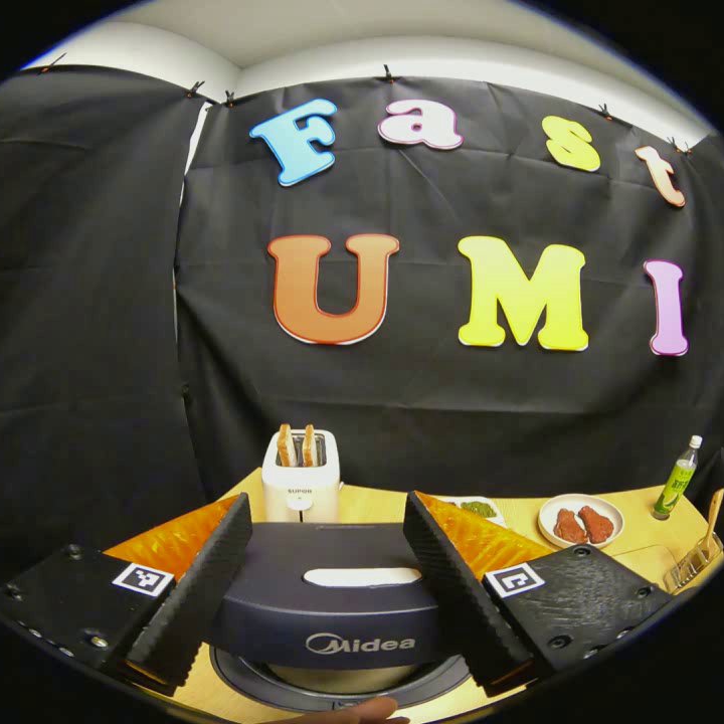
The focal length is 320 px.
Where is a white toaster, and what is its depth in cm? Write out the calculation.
Location: (300, 473)
Edges: (261, 474), (339, 474)
Span in pixels = 339 − 261 = 78 px
Actual span ≈ 11.8 cm
Depth = focal length × actual span / span in pixels = 320 × 11.8 / 78 = 48.4 cm
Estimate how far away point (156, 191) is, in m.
0.63
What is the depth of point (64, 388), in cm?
52.8
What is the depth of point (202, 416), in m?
0.84
